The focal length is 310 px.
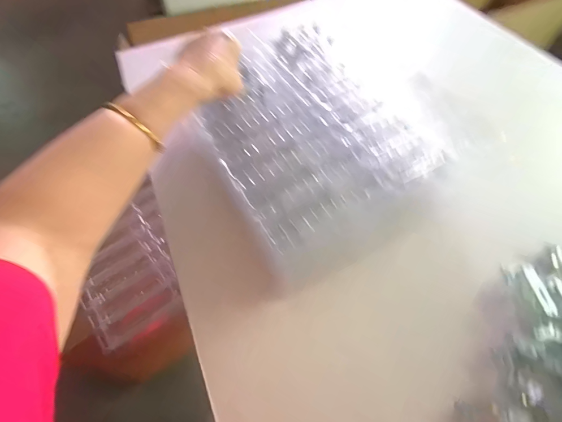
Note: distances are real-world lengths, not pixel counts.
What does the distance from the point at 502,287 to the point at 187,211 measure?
17.63 inches

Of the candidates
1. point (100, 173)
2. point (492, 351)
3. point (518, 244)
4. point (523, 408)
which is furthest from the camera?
point (518, 244)

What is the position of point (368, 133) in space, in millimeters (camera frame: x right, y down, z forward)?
(125, -111, 452)

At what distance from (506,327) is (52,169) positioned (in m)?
0.527

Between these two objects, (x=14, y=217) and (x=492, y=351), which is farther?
(x=492, y=351)

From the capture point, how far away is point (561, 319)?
1.278 ft

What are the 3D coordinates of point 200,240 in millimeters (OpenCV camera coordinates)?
(-116, 42, 453)

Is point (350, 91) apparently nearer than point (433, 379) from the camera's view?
No

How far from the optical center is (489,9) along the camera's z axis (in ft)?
6.031

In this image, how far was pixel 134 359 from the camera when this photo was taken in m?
1.048

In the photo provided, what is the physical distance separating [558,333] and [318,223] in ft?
1.043

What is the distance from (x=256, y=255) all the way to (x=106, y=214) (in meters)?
0.212

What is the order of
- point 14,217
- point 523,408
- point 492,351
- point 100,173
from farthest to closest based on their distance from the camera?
point 492,351 → point 523,408 → point 100,173 → point 14,217

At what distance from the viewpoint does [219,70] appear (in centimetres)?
37.7

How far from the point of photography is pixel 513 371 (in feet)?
1.198

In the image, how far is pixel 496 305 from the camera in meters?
0.416

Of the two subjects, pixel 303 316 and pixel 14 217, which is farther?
pixel 303 316

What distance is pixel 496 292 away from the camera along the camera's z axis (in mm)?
426

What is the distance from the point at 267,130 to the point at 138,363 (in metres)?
0.964

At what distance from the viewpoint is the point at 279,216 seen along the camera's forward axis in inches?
15.42

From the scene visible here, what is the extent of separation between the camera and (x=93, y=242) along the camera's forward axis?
311 mm

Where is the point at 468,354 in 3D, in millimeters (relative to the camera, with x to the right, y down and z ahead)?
(237, 181, 397)

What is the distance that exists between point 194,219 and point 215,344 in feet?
0.581
